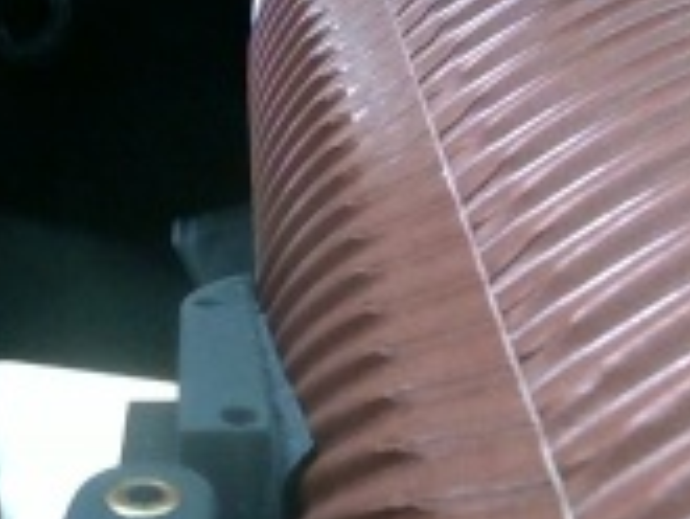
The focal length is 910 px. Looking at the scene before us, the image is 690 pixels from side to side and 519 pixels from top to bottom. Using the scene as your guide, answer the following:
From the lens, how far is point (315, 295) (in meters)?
0.092

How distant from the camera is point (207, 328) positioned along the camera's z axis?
9.9 cm

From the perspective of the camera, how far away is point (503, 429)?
0.070 meters

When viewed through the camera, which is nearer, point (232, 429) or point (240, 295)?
point (232, 429)

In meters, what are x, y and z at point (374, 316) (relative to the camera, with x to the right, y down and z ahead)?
(0.002, 0.005, 0.083)

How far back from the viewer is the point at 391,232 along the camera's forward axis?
87 mm

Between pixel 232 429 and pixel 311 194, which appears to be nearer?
pixel 232 429

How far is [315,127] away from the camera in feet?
0.348

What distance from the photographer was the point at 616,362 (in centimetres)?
6.8

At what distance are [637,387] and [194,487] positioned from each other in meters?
0.035

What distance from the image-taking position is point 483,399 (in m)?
0.072

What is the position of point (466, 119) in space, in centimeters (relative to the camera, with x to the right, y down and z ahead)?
(1.1, -1.3, 8.9)

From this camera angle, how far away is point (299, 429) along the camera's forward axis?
0.086 m

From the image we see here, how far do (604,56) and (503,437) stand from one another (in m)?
0.037

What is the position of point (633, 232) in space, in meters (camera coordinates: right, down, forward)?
(0.021, -0.002, 0.072)

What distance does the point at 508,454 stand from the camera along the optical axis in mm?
69

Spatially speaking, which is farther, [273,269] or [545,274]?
[273,269]

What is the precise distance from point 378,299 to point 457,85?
0.078 feet

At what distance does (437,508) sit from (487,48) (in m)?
0.047
